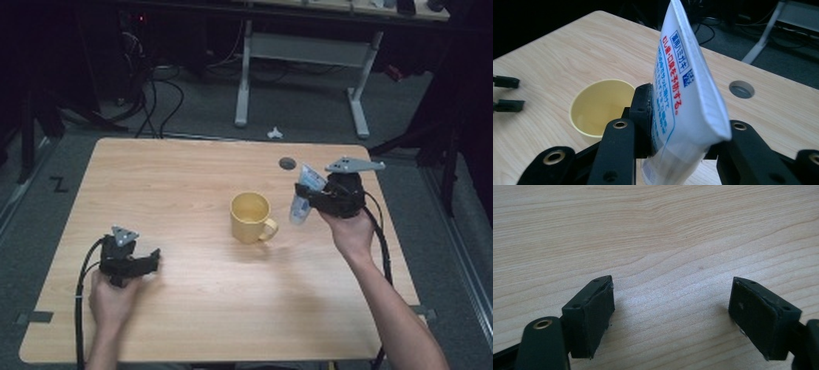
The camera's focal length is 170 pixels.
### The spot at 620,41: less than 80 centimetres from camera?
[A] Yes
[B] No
[A] Yes

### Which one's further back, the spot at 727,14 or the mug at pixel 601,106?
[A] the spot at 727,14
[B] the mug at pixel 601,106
[A] the spot at 727,14

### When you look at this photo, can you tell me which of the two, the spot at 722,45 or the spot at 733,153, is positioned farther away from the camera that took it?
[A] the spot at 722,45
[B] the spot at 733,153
[A] the spot at 722,45

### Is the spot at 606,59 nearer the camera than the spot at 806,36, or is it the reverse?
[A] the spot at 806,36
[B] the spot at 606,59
[B] the spot at 606,59

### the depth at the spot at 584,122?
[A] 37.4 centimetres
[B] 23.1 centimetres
[B] 23.1 centimetres

